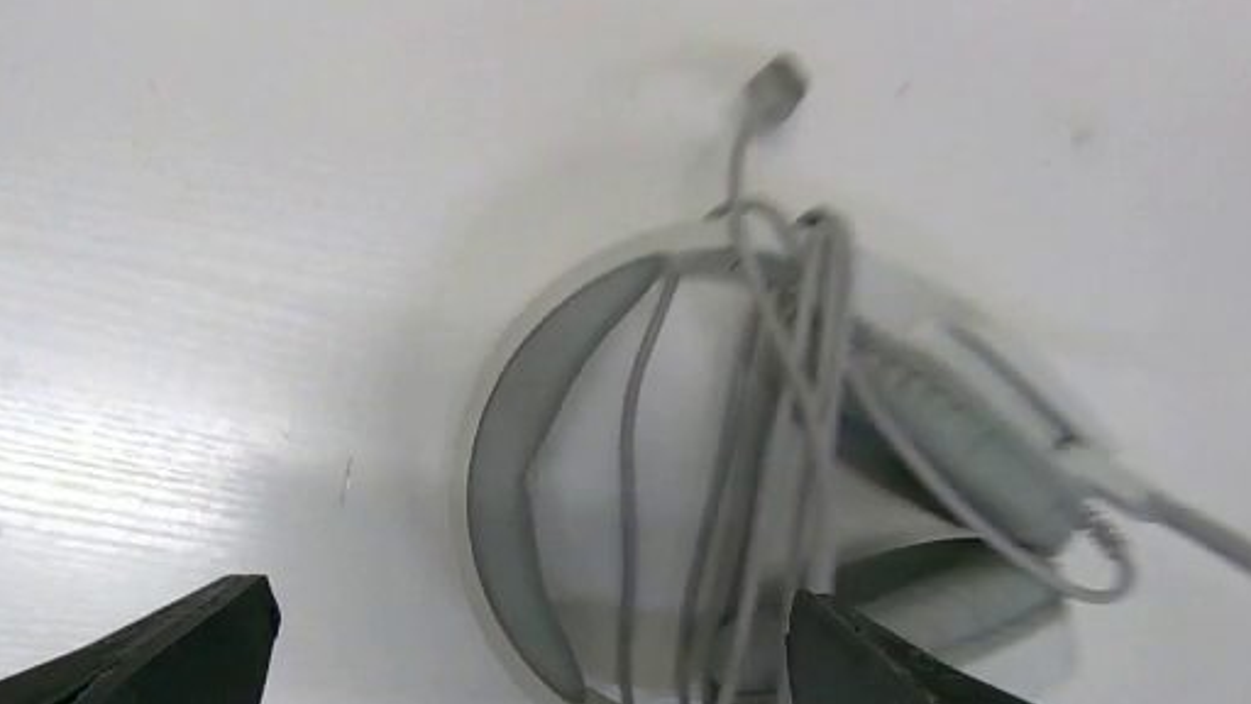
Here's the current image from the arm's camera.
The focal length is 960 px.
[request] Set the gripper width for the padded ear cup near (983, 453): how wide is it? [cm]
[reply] Approximately 2.2 cm.
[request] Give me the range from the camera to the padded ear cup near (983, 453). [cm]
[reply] 27.3 cm from the camera.
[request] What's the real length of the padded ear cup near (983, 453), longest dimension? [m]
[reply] Roughly 0.087 m.
